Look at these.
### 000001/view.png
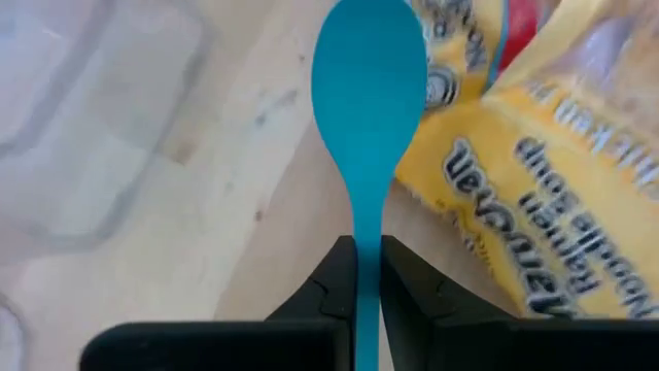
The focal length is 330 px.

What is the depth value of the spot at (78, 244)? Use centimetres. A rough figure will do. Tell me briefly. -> Somewhere near 16 centimeters.
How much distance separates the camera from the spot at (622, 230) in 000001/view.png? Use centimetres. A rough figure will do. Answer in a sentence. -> The depth is 11 centimeters.
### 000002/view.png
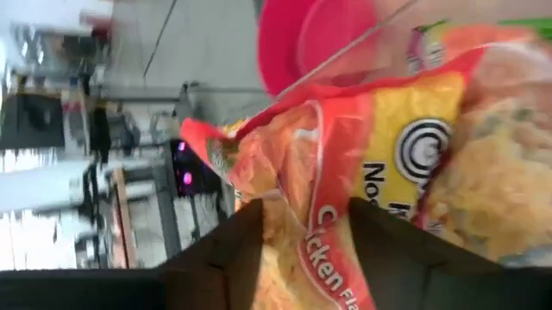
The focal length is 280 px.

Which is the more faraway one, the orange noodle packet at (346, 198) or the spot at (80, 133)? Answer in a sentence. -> That would be the spot at (80, 133).
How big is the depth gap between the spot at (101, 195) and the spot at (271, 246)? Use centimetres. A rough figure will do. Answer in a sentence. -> My estimate is 211 centimeters.
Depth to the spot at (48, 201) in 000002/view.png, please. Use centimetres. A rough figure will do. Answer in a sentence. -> I'd say 285 centimeters.
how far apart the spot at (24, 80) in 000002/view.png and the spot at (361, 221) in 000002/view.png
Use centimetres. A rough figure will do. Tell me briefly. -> Roughly 264 centimeters.
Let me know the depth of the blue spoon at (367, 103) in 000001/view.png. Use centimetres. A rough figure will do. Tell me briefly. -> Approximately 9 centimeters.
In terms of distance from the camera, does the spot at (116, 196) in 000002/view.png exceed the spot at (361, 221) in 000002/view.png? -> yes
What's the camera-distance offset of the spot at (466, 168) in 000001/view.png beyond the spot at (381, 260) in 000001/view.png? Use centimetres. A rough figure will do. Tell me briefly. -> Estimated 3 centimeters.
